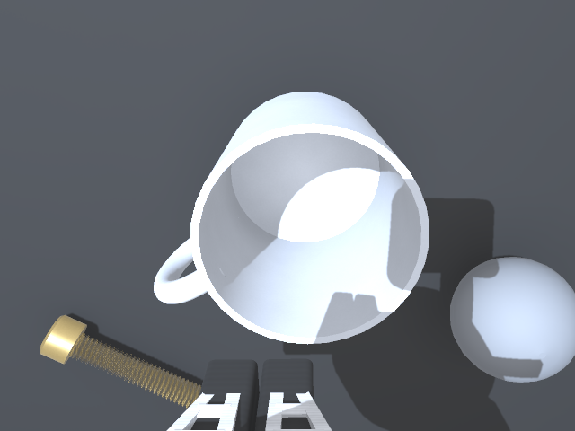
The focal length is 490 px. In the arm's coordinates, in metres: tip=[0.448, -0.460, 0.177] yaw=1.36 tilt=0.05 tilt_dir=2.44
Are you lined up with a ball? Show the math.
Ball: at (517, 319)
Going straight down, the gripper lands at: (283, 169)
Offset right in the picture ≈ 0.112 m
Offset up in the picture ≈ -0.062 m
Picture right, in the arm's axes = (cos(yaw), sin(yaw)) = (cos(1.36), sin(1.36)) = (0.209, 0.978)
Picture up, in the arm's axes = (-sin(yaw), cos(yaw)) = (-0.978, 0.209)
Move = offset right * picture right + offset up * picture up = 0.112 * (0.209, 0.978) + (-0.062) * (-0.978, 0.209) = (0.084, 0.097) m
Target = tip + move = (0.448, -0.460) + (0.084, 0.097) = (0.532, -0.363) m
Length of the move = sqrt(0.084^2 + 0.097^2) = 0.128 m
Lined up (within 0.02 m)? 0.128 >= 0.02, so no
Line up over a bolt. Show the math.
Bolt: at (74, 343)
Going straight down, the gripper lands at: (283, 169)
Offset right in the picture ≈ -0.123 m
Offset up in the picture ≈ -0.096 m
Picture right, in the arm's axes = (cos(yaw), sin(yaw)) = (cos(1.36), sin(1.36)) = (0.209, 0.978)
Picture up, in the arm's axes = (-sin(yaw), cos(yaw)) = (-0.978, 0.209)
Move = offset right * picture right + offset up * picture up = -0.123 * (0.209, 0.978) + (-0.096) * (-0.978, 0.209) = (0.068, -0.140) m
Target = tip + move = (0.448, -0.460) + (0.068, -0.140) = (0.516, -0.600) m
Length of the move = sqrt(0.068^2 + (-0.140)^2) = 0.156 m
Lined up already (within 0.02 m)? 0.156 >= 0.02, so no
